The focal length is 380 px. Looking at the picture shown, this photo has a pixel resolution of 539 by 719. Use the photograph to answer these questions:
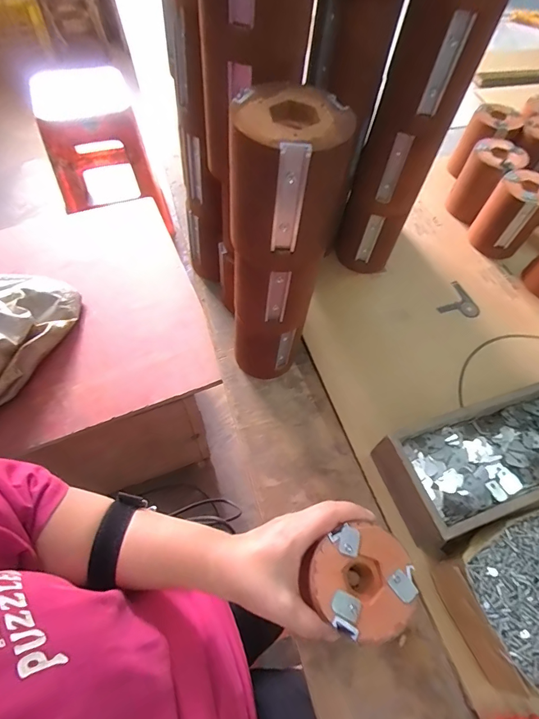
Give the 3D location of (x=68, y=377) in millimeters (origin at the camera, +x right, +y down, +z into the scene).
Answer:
(-381, 35, 714)

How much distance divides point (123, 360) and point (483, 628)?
682 mm

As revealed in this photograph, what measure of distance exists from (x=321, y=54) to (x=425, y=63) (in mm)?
97

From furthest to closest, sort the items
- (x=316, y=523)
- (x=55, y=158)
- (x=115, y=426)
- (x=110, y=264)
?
(x=55, y=158), (x=110, y=264), (x=115, y=426), (x=316, y=523)

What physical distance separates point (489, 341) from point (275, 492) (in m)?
0.35

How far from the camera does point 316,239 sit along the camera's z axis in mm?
295

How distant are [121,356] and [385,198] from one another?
22.26 inches

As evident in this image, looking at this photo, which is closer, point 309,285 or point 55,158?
point 309,285

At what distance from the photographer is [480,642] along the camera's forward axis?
0.30 metres

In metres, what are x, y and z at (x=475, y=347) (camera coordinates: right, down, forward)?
(0.274, -0.016, 0.503)

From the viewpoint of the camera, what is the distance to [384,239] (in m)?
0.51

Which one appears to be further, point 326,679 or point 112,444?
point 112,444

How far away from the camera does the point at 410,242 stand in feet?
1.95

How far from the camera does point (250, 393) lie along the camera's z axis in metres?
0.47

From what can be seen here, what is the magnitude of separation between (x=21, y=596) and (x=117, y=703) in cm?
7.9

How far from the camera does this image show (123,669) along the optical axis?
22.3 centimetres

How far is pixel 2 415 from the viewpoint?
65.6 centimetres

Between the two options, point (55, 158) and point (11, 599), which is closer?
point (11, 599)

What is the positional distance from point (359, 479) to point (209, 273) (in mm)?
336

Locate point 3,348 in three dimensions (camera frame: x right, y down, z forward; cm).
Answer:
(-45.0, -1.9, 63.8)

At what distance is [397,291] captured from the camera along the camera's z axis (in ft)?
1.78

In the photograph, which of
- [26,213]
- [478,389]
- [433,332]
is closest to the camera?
[478,389]

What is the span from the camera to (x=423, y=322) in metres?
0.52
